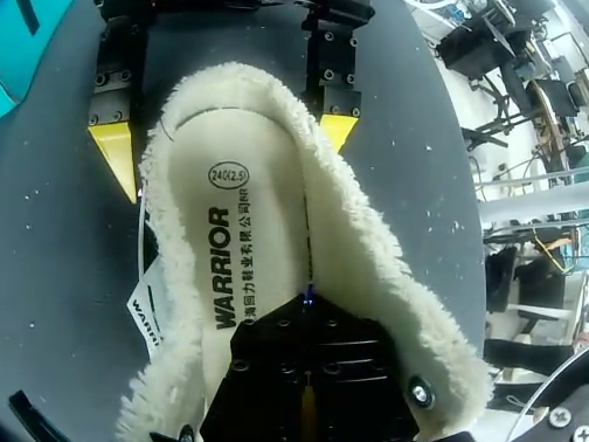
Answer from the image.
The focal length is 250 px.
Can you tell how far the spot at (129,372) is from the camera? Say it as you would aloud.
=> Nine centimetres.
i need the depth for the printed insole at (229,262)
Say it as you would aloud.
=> Ten centimetres.
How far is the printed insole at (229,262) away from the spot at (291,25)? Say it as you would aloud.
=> Eighteen centimetres.
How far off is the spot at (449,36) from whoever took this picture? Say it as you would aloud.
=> One hundred twenty-three centimetres.
